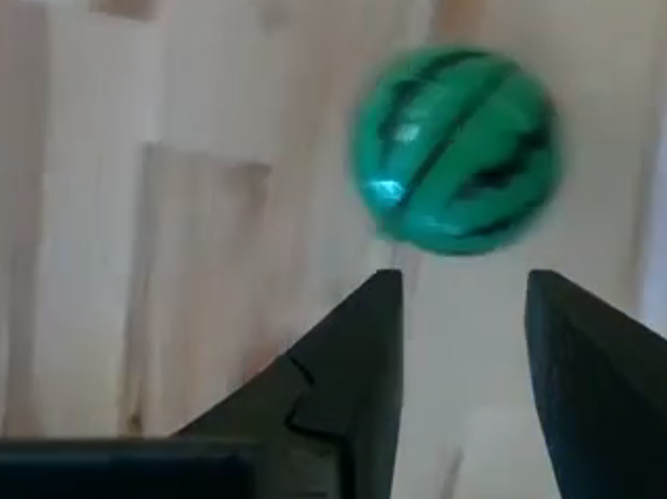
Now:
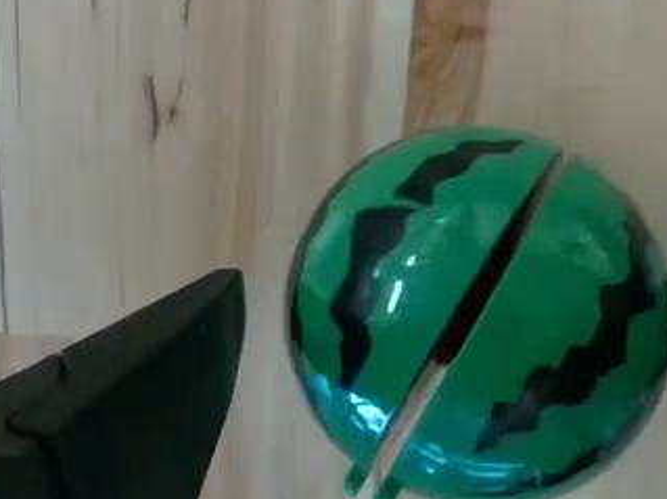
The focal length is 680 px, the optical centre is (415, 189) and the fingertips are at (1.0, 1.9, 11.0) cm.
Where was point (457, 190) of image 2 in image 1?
[450, 76]
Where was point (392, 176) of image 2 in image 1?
[414, 66]
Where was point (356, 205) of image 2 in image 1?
[395, 79]
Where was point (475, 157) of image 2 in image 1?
[463, 58]
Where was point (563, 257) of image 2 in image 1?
[502, 119]
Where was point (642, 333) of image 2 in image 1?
[540, 159]
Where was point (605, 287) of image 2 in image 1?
[520, 133]
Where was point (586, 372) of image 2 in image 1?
[506, 173]
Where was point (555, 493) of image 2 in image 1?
[488, 247]
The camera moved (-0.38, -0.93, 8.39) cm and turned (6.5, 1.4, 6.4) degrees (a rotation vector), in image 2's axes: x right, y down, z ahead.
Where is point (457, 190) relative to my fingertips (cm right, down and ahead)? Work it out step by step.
Same point in image 1: (450, 76)
Lens distortion: small
Without the rotation = (450, 76) rotated by (-6.5, -1.4, -6.4) degrees = (425, 152)
Disparity in y = 152 - 190 = -38 px
Pixels from centre = 152 - 189 = -37 px
Depth = (focal length * move down - pixels from centre * move ahead) / disparity = (680 * (-0.93) - (-37) * 8.39) / (-38) = (-632.4 - (-310.43)) / (-38) = -321.97 / (-38) = 8.5 cm
Right of the camera = (x - centre x) * depth / focal length = (457 - 415) * 8.5 / 680 = 0.5 cm
Down from the camera = (y - centre y) * depth / focal length = (190 - 189) * 8.5 / 680 = 0.0 cm
Offset = (right, down, depth) - fingertips = (0.5, 0.0, 8.5) - (1.0, 1.9, 11.0) = (-0.5, -1.9, -2.5) cm
Would the fingertips close on that exact spot? no
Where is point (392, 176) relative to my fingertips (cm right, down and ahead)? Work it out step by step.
Same point in image 1: (414, 66)
Lens distortion: small
Without the rotation = (414, 66) rotated by (-6.5, -1.4, -6.4) degrees = (388, 146)
Disparity in y = 146 - 176 = -30 px
Pixels from centre = 146 - 189 = -43 px
Depth = (focal length * move down - pixels from centre * move ahead) / disparity = (680 * (-0.93) - (-43) * 8.39) / (-30) = (-632.4 - (-360.77)) / (-30) = -271.63 / (-30) = 9.1 cm
Right of the camera = (x - centre x) * depth / focal length = (392 - 415) * 9.1 / 680 = -0.3 cm
Down from the camera = (y - centre y) * depth / focal length = (176 - 189) * 9.1 / 680 = -0.2 cm
Offset = (right, down, depth) - fingertips = (-0.3, -0.2, 9.1) - (1.0, 1.9, 11.0) = (-1.3, -2.1, -1.9) cm
Would the fingertips close on that exact spot? no
